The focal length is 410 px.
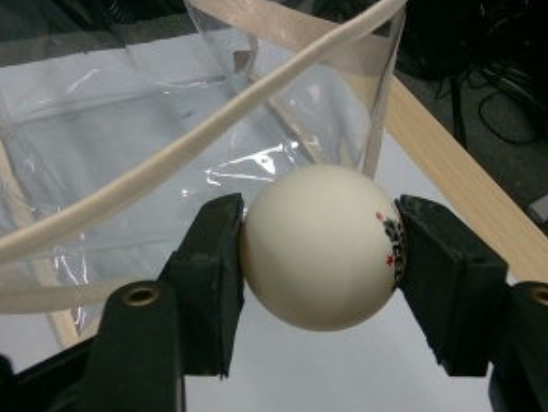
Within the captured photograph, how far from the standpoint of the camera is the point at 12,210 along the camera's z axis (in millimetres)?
300

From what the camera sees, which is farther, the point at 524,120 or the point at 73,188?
the point at 524,120

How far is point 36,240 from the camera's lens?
0.380 ft

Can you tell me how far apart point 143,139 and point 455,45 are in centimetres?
142.4

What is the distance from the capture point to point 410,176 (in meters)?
0.396

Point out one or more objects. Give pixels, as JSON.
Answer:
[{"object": "white ball", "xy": [318, 248]}]

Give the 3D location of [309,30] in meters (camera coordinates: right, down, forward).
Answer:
(0.022, -0.109, 0.251)

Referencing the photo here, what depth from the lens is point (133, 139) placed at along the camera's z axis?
359mm

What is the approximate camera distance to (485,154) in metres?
1.378

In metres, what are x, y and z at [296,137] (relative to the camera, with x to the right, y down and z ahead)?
(0.022, -0.067, 0.396)

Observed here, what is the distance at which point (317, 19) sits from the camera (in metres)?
0.246

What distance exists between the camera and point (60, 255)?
29.1cm

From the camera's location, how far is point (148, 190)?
0.131 meters

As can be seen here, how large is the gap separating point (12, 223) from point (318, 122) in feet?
0.912

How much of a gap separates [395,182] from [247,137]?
0.485 feet

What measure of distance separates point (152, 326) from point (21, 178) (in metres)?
0.310

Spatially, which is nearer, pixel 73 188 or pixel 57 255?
pixel 57 255

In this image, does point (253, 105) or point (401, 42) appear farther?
point (401, 42)
